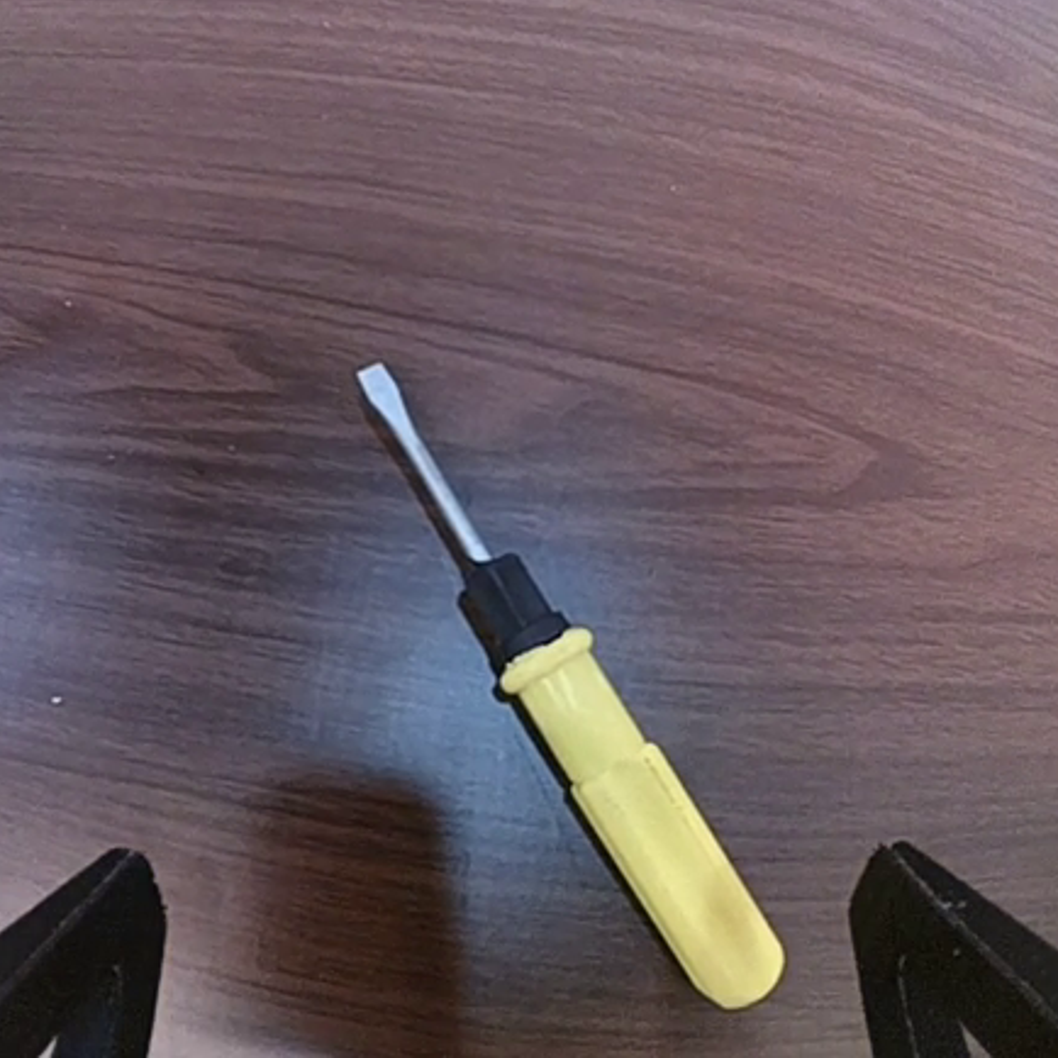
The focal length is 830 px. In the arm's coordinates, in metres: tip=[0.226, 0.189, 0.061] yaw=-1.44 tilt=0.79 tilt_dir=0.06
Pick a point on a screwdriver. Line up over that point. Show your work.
Screwdriver: pixel (649, 827)
Spot straight below the gripper: (489, 865)
Error right in the image: about 0.028 m
Error up in the image: about 0.007 m
Image right, in the arm's axes = (cos(yaw), sin(yaw)) = (cos(-1.44), sin(-1.44)) = (0.130, -0.991)
Image up, in the arm's axes = (-sin(yaw), cos(yaw)) = (0.991, 0.130)
Move = error right * image right + error up * image up = 0.028 * (0.130, -0.991) + 0.007 * (0.991, 0.130) = (0.011, -0.027) m
Goal = tip + move = (0.226, 0.189) + (0.011, -0.027) = (0.237, 0.162) m
Distance to move = sqrt(0.011^2 + (-0.027)^2) = 0.029 m
Lined up before the move (within 0.02 m)? 0.029 >= 0.02, so no
